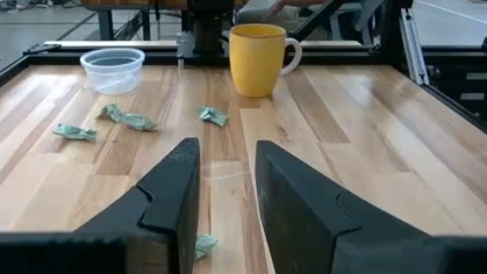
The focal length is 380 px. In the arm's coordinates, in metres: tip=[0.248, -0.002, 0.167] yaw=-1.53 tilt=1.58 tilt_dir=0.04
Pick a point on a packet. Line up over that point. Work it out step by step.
Packet: at (205, 245)
Where the gripper would land: below the picture
Error right in the picture ≈ -0.008 m
Error up in the picture ≈ 0.156 m
Picture right, in the arm's axes = (cos(yaw), sin(yaw)) = (cos(-1.53), sin(-1.53)) = (0.041, -0.999)
Picture up, in the arm's axes = (-sin(yaw), cos(yaw)) = (0.999, 0.041)
Move = error right · picture right + error up · picture up = -0.008 · (0.041, -0.999) + 0.156 · (0.999, 0.041) = (0.156, 0.014) m
New position = tip + move = (0.248, -0.002) + (0.156, 0.014) = (0.404, 0.012) m
Distance to move = √(0.156² + 0.014²) = 0.157 m
Already lined up (within 0.02 m)? 0.157 ≥ 0.02, so no
